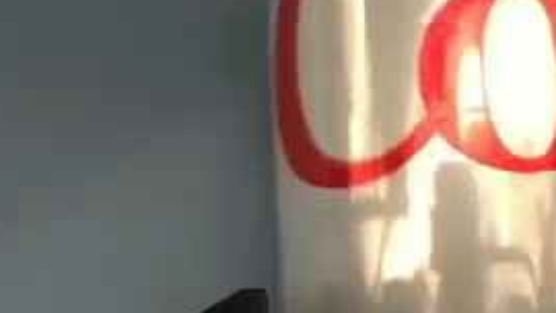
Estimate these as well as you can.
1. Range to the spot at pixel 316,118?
10.6 cm.
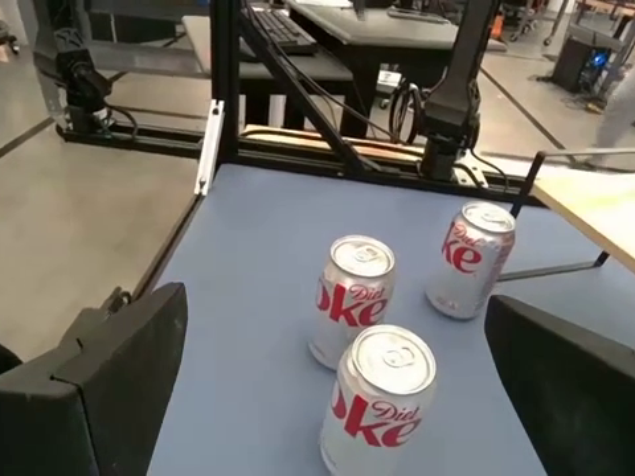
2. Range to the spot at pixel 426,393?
26.6 cm.
